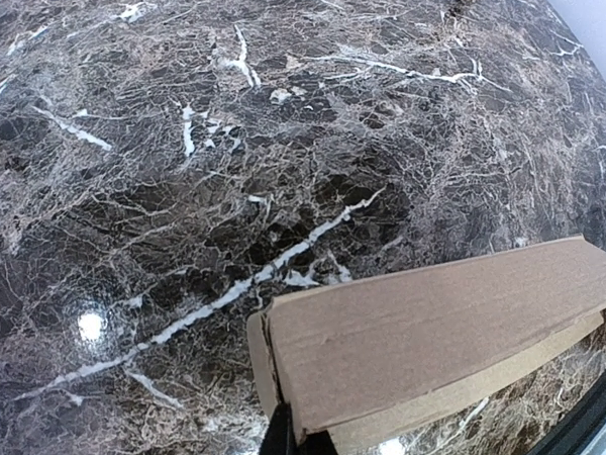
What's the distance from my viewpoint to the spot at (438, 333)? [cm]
The picture puts the spot at (438, 333) at a depth of 10.2 centimetres.
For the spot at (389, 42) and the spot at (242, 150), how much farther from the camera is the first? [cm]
The depth of the spot at (389, 42) exceeds that of the spot at (242, 150) by 6.3 centimetres.
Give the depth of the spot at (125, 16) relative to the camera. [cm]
From the viewpoint of this photo, the spot at (125, 16) is 23.3 centimetres away.
